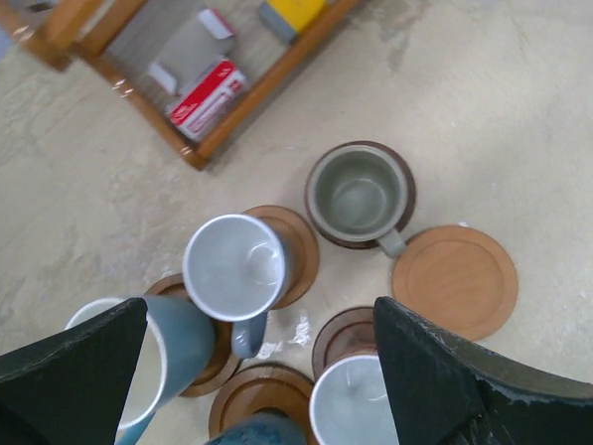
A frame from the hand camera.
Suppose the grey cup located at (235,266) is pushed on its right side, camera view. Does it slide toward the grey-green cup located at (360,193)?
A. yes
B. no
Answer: B
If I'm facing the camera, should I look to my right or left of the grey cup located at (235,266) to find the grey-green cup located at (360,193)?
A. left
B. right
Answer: A
